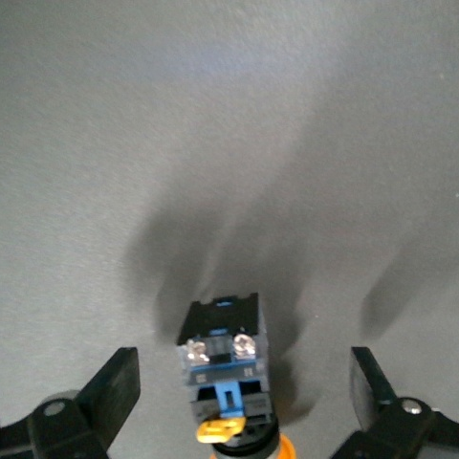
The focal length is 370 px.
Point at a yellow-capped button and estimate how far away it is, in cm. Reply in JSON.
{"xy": [217, 430], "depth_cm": 13.0}
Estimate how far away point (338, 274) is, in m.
0.156
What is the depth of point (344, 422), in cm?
17.5
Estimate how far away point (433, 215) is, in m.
0.151
